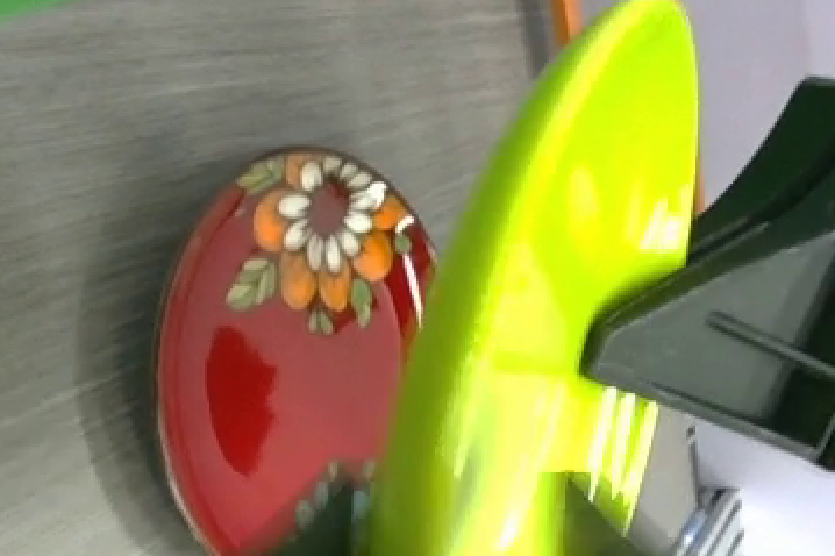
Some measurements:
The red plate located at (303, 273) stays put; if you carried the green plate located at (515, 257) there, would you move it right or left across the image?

left

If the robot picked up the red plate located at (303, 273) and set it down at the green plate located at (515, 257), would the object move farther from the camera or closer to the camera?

closer

